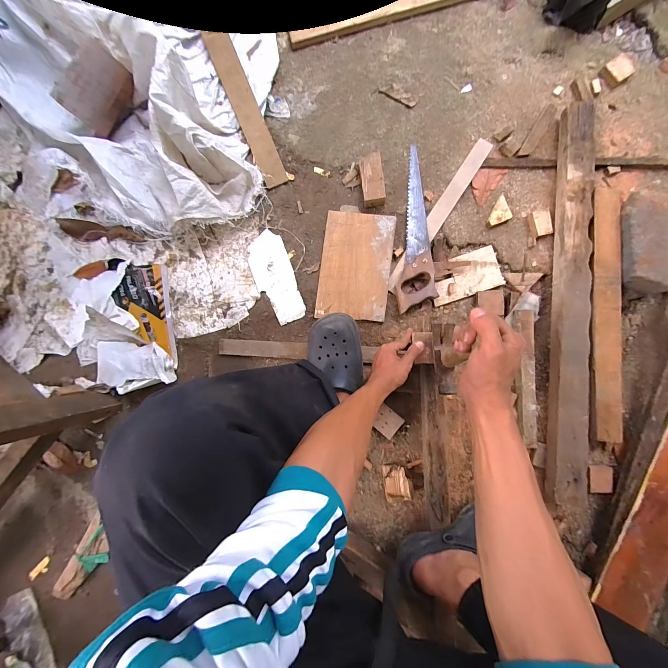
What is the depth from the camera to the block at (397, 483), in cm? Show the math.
Edges: (392, 464), (392, 502)
True size across the view ~ 8.7 cm
Size in the image = 502 - 464 = 38 px
Focal length ~ 290 px
Depth = focal length * true size / size in the image = 290 * 8.7 / 38 = 66.4 cm
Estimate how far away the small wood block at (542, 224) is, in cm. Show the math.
Edges: (537, 210), (544, 236)
True size across the view ~ 6.5 cm
Size in the image = sqrt((544 - 537)**2 + (236 - 210)**2) = 27 px
Depth = focal length * true size / size in the image = 290 * 6.5 / 27 = 69.8 cm
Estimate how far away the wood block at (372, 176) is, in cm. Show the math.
Edges: (368, 154), (376, 207)
True size across the view ~ 13.3 cm
Size in the image = sqrt((376 - 368)**2 + (207 - 154)**2) = 54 px
Depth = focal length * true size / size in the image = 290 * 13.3 / 54 = 71.4 cm
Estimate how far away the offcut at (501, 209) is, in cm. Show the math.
Edges: (486, 223), (512, 212)
True size across the view ~ 6.8 cm
Size in the image = sqrt((512 - 486)**2 + (223 - 212)**2) = 28 px
Depth = focal length * true size / size in the image = 290 * 6.8 / 28 = 70.4 cm
